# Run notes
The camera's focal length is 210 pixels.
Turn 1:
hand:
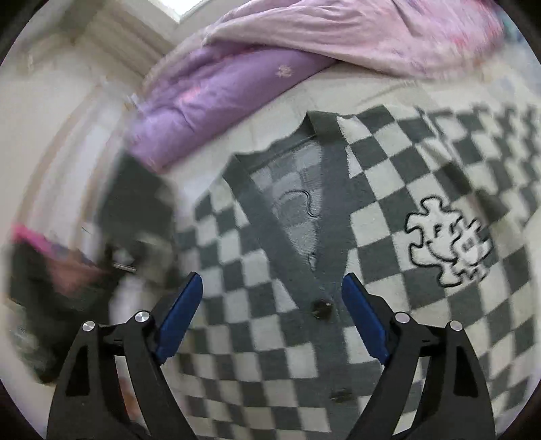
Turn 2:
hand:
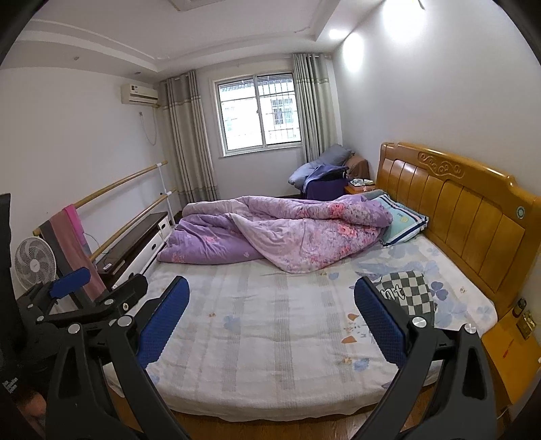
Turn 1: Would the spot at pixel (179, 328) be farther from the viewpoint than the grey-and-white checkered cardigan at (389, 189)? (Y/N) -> N
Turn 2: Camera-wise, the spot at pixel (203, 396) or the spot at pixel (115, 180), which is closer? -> The spot at pixel (203, 396).
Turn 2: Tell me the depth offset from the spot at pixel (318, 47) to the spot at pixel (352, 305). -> Approximately -143.7cm.
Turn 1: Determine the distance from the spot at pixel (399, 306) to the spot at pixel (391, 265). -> It comes to 4.8cm.
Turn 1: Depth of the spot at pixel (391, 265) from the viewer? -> It's roughly 20.3cm from the lens.
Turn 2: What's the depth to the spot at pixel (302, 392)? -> Looks like 53.1cm.
